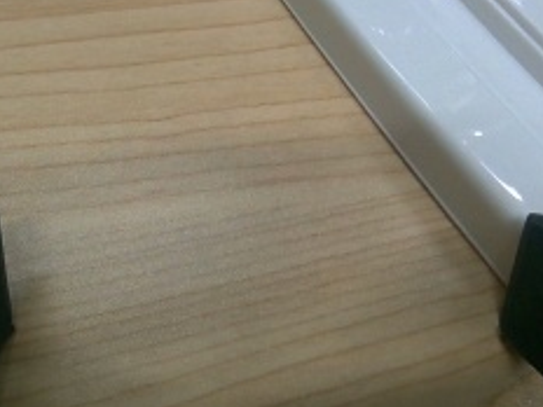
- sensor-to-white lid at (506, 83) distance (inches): 4.7
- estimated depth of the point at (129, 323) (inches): 3.7
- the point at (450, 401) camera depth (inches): 3.7
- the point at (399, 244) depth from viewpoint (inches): 4.2
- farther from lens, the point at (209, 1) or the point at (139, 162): point at (209, 1)
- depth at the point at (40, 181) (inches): 4.1
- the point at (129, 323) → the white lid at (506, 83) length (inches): 3.8
